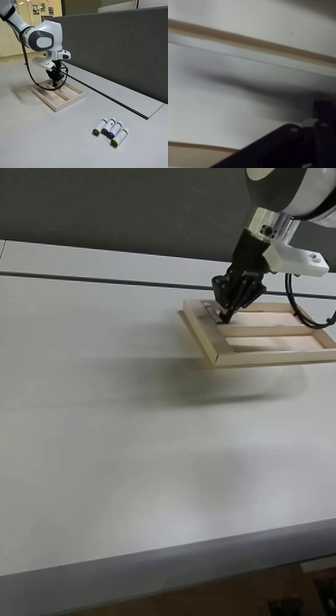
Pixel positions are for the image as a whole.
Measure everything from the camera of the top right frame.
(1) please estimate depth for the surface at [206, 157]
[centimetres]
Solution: 17.6 centimeters
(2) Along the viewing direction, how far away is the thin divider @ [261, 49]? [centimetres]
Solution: 15.0 centimeters
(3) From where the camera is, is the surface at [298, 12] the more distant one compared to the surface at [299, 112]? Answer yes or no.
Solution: no
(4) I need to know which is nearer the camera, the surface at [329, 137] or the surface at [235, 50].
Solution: the surface at [329, 137]
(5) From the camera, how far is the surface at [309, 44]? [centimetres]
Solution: 15.8 centimeters
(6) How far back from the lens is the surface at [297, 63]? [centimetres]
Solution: 14.3 centimeters
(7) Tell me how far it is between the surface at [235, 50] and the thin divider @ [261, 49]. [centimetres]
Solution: 1.9 centimeters
